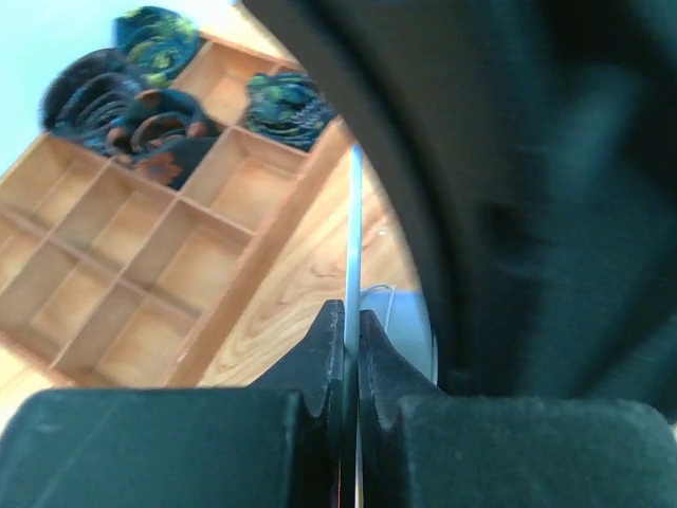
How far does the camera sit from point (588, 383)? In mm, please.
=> 71
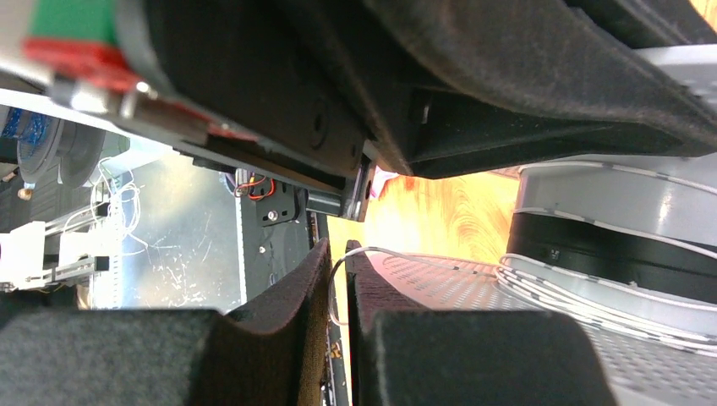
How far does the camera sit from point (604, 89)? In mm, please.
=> 59
